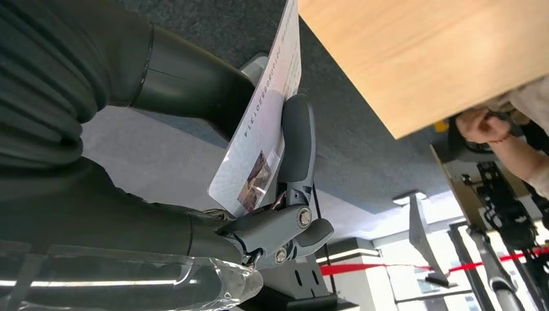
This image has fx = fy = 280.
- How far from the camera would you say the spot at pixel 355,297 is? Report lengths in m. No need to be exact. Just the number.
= 4.71
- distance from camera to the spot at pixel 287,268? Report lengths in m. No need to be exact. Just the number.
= 0.89
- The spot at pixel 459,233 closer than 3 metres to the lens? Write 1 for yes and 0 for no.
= 0
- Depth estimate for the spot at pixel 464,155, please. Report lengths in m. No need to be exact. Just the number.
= 0.86
